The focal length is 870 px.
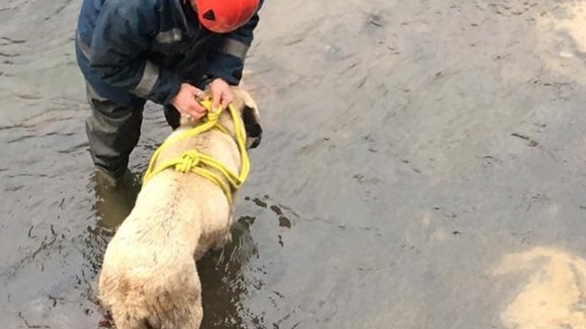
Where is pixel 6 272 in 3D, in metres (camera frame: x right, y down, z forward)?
(-1.89, 0.71, 5.65)

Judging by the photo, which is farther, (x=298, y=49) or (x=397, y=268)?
(x=298, y=49)

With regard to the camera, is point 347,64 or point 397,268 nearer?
point 397,268

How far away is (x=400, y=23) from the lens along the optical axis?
279 inches

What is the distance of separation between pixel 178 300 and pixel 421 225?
2.14 metres

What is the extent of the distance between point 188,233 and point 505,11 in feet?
12.6

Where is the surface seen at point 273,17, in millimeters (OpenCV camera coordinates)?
(-163, -1206, 7111)

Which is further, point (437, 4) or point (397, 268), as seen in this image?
point (437, 4)

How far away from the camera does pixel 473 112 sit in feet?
21.5

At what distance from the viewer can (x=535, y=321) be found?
218 inches

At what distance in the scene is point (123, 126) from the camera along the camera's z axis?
5520 millimetres

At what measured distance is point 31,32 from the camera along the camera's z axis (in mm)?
6861

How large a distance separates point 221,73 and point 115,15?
0.91 meters

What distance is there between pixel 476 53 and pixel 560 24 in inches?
30.7

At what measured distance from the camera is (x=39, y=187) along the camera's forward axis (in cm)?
607

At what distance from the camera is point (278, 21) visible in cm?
709

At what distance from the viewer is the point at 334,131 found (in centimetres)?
646

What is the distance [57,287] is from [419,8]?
3.66 m

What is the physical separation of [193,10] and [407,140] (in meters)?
2.34

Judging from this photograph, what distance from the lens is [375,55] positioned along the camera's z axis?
6889 mm

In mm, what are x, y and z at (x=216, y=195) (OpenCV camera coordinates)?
(-438, 179, 4968)
